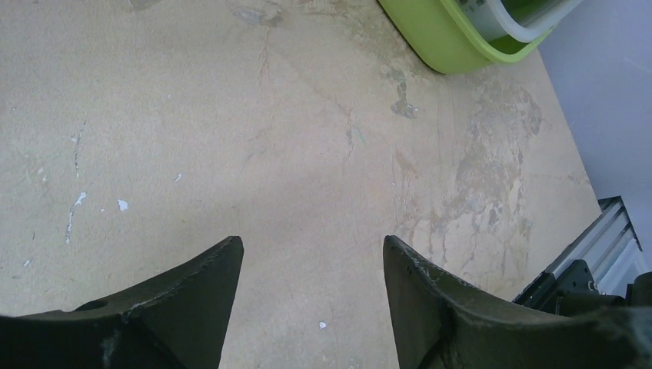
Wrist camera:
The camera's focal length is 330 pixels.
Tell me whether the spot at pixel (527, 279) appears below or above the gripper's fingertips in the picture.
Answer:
below
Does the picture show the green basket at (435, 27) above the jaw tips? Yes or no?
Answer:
yes
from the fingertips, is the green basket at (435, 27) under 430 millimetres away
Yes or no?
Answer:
yes
